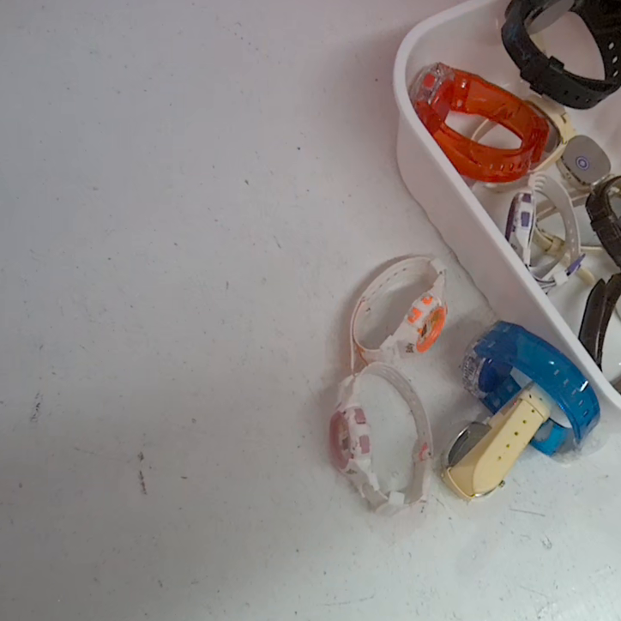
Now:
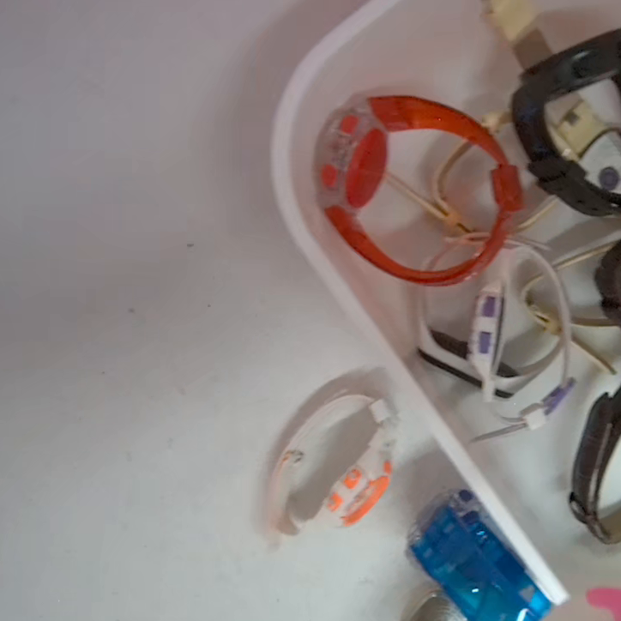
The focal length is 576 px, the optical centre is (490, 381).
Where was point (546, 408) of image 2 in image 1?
[562, 284]
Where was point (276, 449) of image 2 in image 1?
[350, 299]
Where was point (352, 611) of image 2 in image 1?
[403, 436]
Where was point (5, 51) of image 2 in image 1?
[178, 4]
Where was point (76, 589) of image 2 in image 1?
[160, 387]
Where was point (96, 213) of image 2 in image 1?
[229, 113]
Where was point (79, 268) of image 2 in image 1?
[209, 145]
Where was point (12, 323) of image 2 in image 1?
[146, 172]
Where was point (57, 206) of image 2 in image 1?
[199, 102]
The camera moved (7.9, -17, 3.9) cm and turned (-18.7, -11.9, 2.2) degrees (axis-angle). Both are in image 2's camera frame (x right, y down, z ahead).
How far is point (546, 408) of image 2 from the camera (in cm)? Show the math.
Match in image 1: (562, 284)
Lens distortion: small
With the camera's turn undone = (562, 284) rotated by (18.7, 11.9, -2.2) degrees = (698, 53)
Disparity in y = 53 - 408 = -355 px
Pixels from centre = 53 - 381 = -328 px
Depth = (focal length · move down - pixels from centre · move ahead) / disparity = (576 · (-17) - (-328) · 3.9) / (-355) = (-9792 - (-1279.2)) / (-355) = -8512.8 / (-355) = 24.0 cm
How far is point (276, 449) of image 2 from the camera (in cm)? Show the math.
Match in image 1: (350, 299)
Lens distortion: small
With the camera's turn undone = (350, 299) rotated by (18.7, 11.9, -2.2) degrees = (458, 99)
Disparity in y = 99 - 449 = -350 px
Pixels from centre = 99 - 381 = -282 px
Depth = (focal length · move down - pixels from centre · move ahead) / disparity = (576 · (-17) - (-282) · 3.9) / (-350) = (-9792 - (-1099.8)) / (-350) = -8692.2 / (-350) = 24.8 cm
